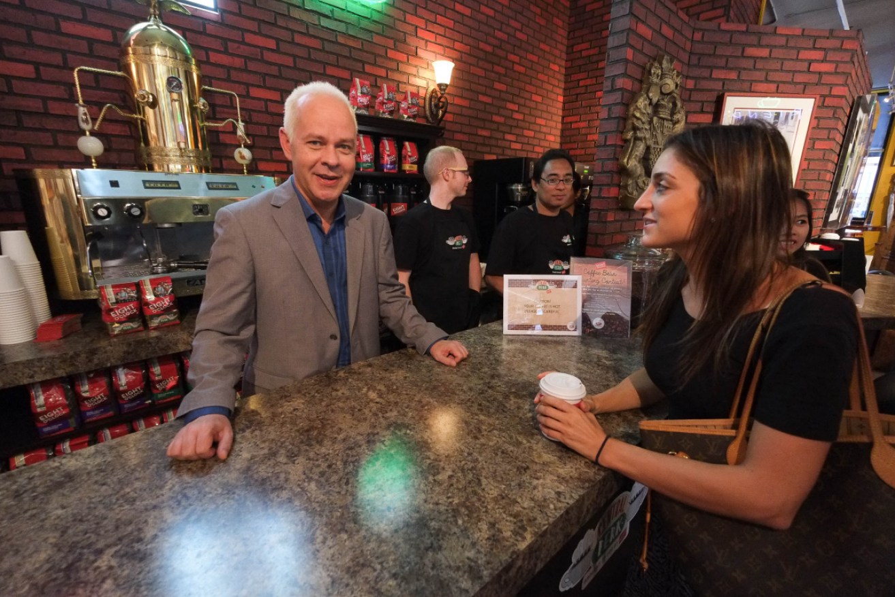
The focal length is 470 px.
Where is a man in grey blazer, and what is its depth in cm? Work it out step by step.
Position in the image: (296, 281)
Edge pixels: (221, 458), (350, 106)
Size in pixels = √((350 - 221)² + (458 - 106)²) = 375 px
Actual size ≈ 86.7 cm
Depth = focal length × actual size / size in pixels = 470 × 86.7 / 375 = 108.7 cm
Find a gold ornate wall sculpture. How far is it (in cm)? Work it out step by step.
Position in the image: (649, 127)
Edge pixels: (626, 208), (671, 57)
Size in pixels = √((671 - 626)² + (208 - 57)²) = 158 px
Actual size ≈ 75.4 cm
Depth = focal length × actual size / size in pixels = 470 × 75.4 / 158 = 224.3 cm
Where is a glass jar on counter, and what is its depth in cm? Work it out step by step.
Position in the image: (638, 271)
Edge pixels: (634, 234), (639, 324)
Size in pixels = √((639 - 634)² + (324 - 234)²) = 90 px
Actual size ≈ 28.4 cm
Depth = focal length × actual size / size in pixels = 470 × 28.4 / 90 = 148.3 cm
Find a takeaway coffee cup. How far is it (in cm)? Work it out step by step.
Position in the image: (562, 388)
Edge pixels: (540, 381), (586, 394)
Size in pixels = √((586 - 540)² + (394 - 381)²) = 48 px
Actual size ≈ 8.2 cm
Depth = focal length × actual size / size in pixels = 470 × 8.2 / 48 = 80.3 cm
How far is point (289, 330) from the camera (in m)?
1.10
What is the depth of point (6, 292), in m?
1.29
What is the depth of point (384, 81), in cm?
293.6
